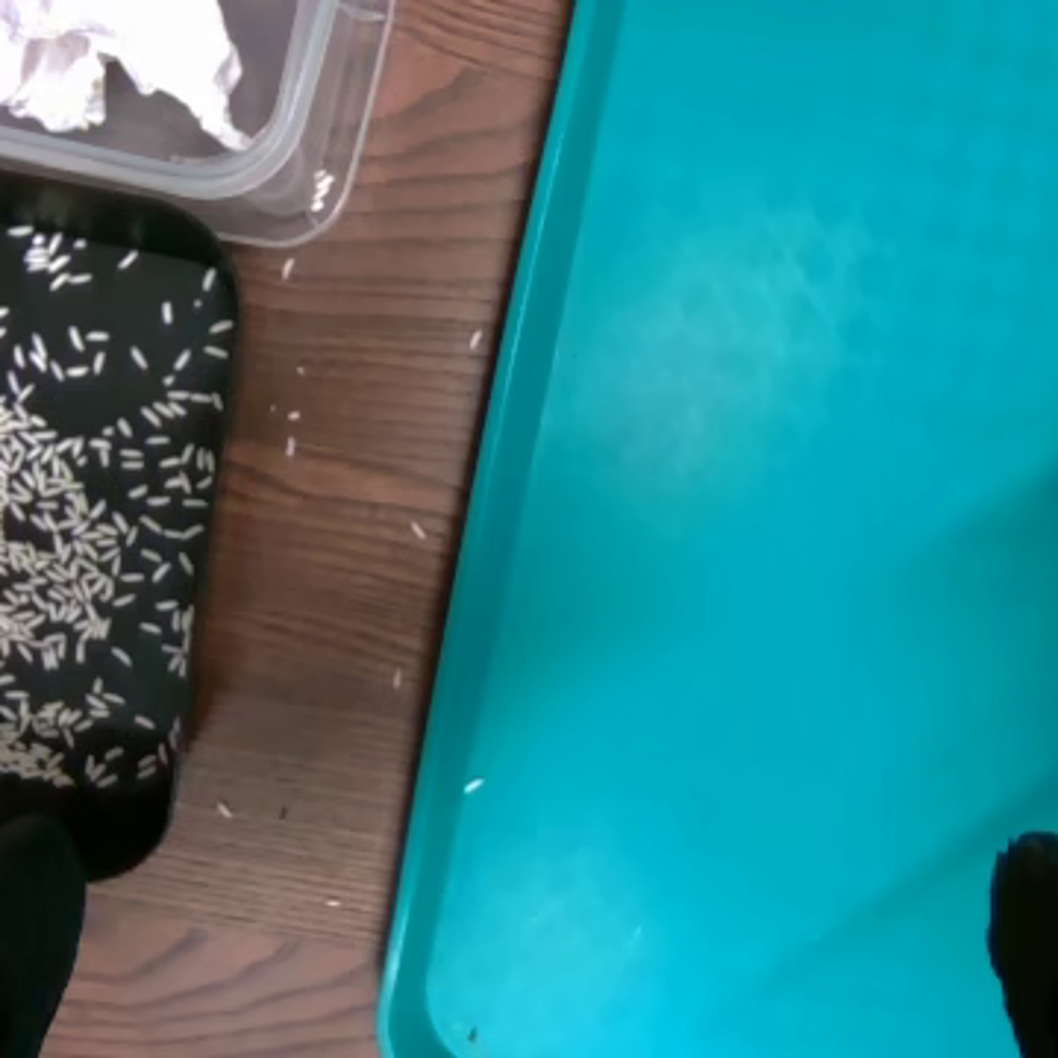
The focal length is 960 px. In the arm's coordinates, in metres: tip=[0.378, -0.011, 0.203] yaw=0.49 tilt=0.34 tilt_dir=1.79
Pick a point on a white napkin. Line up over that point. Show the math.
White napkin: at (57, 54)
Where the gripper would land: (474, 559)
Offset right in the image ≈ -0.108 m
Offset up in the image ≈ 0.135 m
Image right, in the arm's axes = (cos(yaw), sin(yaw)) = (cos(0.49), sin(0.49)) = (0.882, 0.471)
Image up, in the arm's axes = (-sin(yaw), cos(yaw)) = (-0.471, 0.882)
Move = offset right * image right + offset up * image up = -0.108 * (0.882, 0.471) + 0.135 * (-0.471, 0.882) = (-0.159, 0.068) m
Target = tip + move = (0.378, -0.011) + (-0.159, 0.068) = (0.219, 0.057) m
Distance to move = sqrt((-0.159)^2 + 0.068^2) = 0.173 m
Lined up before moving (within 0.02 m)? 0.173 >= 0.02, so no
